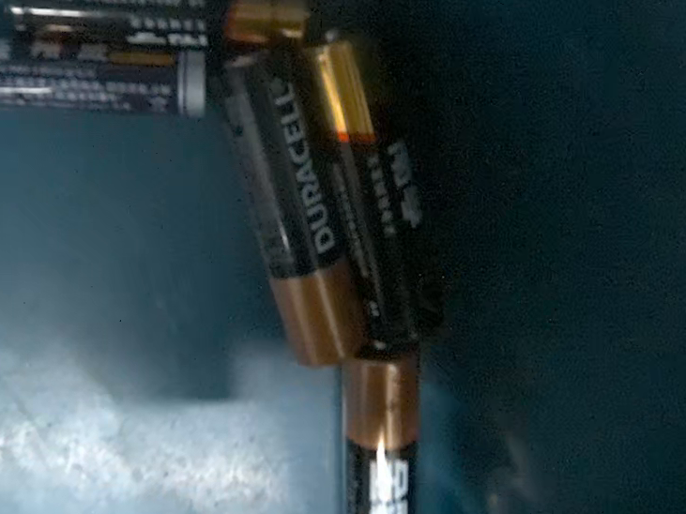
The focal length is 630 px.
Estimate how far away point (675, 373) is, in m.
0.069
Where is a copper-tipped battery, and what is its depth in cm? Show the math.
Location: (279, 144)
Edge pixels: (254, 51), (334, 364)
Apparent size = sqrt((334 - 254)^2 + (364 - 51)^2) = 323 px
Real size ≈ 4.8 cm
Depth = focal length * real size / apparent size = 630 * 4.8 / 323 = 9.4 cm
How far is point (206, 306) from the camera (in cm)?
11.3
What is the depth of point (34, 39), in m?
0.095
